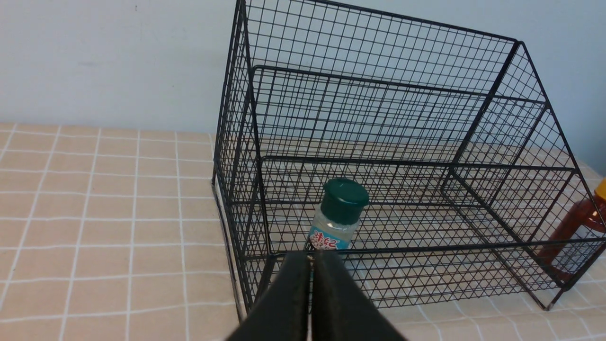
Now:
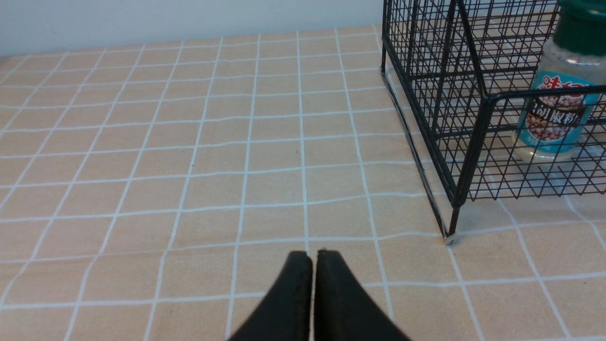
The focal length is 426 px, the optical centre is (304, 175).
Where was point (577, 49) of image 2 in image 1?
[332, 218]
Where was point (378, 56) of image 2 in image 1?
[211, 166]
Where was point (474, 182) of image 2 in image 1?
hidden
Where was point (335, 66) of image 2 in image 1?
[172, 171]
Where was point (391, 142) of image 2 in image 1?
[212, 252]
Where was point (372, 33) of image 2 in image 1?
[208, 143]
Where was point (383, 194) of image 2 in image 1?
[199, 303]
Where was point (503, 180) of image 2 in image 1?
hidden
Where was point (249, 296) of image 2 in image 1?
out of view
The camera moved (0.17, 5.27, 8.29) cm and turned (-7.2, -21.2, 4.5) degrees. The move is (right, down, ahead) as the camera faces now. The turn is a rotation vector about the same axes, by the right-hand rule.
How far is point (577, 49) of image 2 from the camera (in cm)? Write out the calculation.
Same point in image 1: (332, 218)
Lens distortion: small
Without the rotation = (332, 218) rotated by (7.2, 21.2, -4.5) degrees = (503, 156)
Parallax in y = 156 - 49 = 107 px
Pixels from centre = 156 - 175 = -19 px
Depth = (focal length · move down - pixels from centre · move ahead) / parallax = (426 · 5.27 - (-19) · 8.29) / 107 = (2245.02 - (-157.51)) / 107 = 2402.53 / 107 = 22.5 cm
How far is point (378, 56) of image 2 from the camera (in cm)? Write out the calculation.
Same point in image 1: (211, 166)
Lens distortion: small
Without the rotation = (211, 166) rotated by (7.2, 21.2, -4.5) degrees = (368, 113)
Parallax in y = 113 - 56 = 57 px
Pixels from centre = 113 - 175 = -62 px
Depth = (focal length · move down - pixels from centre · move ahead) / parallax = (426 · 5.27 - (-62) · 8.29) / 57 = (2245.02 - (-513.98)) / 57 = 2759 / 57 = 48.4 cm
